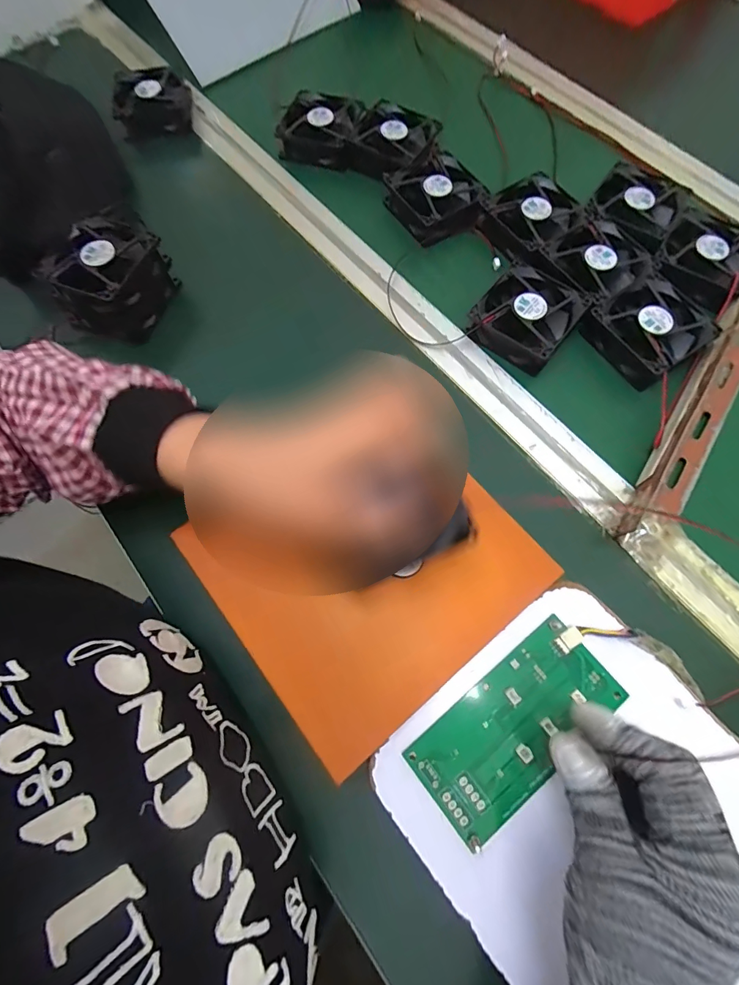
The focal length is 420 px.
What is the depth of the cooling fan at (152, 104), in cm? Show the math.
Opposite edges: (112, 103), (192, 103)
Actual span ≈ 9.5 cm
Apparent span = 192 - 112 = 80 px
Depth = focal length * actual span / apparent span = 420 * 9.5 / 80 = 49.9 cm
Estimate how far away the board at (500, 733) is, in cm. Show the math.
Opposite edges: (436, 805), (595, 657)
Actual span ≈ 13.6 cm
Apparent span = sqrt((595 - 436)^2 + (805 - 657)^2) = 217 px
Depth = focal length * actual span / apparent span = 420 * 13.6 / 217 = 26.3 cm
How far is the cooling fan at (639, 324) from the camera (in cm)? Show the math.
Opposite edges: (611, 296), (679, 365)
Actual span ≈ 8.6 cm
Apparent span = sqrt((679 - 611)^2 + (365 - 296)^2) = 97 px
Depth = focal length * actual span / apparent span = 420 * 8.6 / 97 = 37.2 cm
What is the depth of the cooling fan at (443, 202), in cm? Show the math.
Opposite edges: (410, 168), (468, 231)
Actual span ≈ 8.8 cm
Apparent span = sqrt((468 - 410)^2 + (231 - 168)^2) = 86 px
Depth = focal length * actual span / apparent span = 420 * 8.8 / 86 = 43.0 cm
